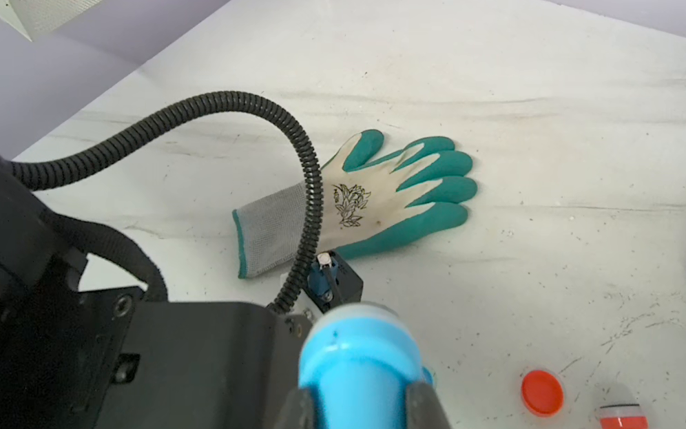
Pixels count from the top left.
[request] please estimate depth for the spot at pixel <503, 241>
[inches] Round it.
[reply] 16in
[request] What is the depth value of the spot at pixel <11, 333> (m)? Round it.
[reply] 0.14m
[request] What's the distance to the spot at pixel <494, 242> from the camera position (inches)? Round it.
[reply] 16in
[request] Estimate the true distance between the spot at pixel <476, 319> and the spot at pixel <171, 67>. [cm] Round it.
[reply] 50cm
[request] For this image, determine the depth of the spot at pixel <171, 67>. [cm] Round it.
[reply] 62cm
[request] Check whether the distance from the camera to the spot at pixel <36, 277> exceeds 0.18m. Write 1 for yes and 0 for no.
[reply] 0
